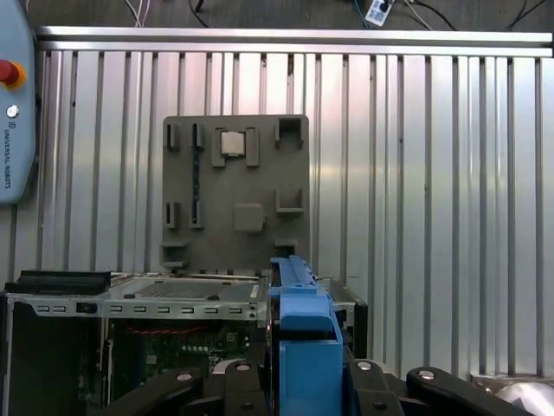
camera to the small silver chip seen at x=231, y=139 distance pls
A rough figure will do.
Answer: Depth: 0.48m.
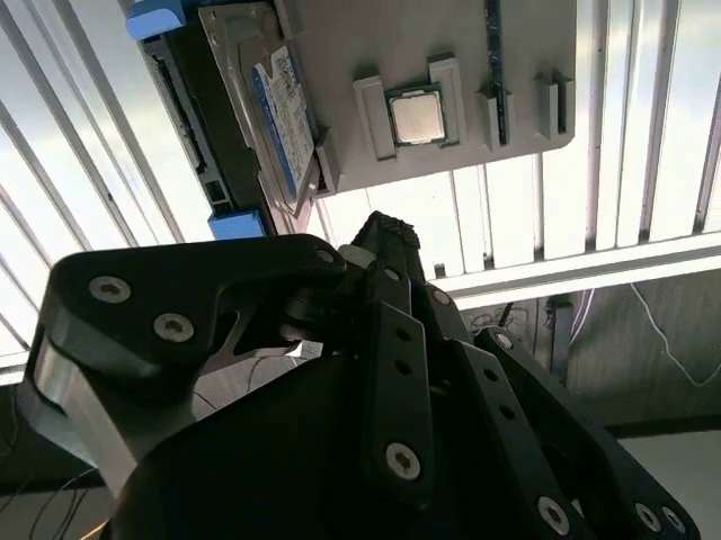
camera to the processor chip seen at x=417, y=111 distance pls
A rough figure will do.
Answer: Depth: 0.28m.
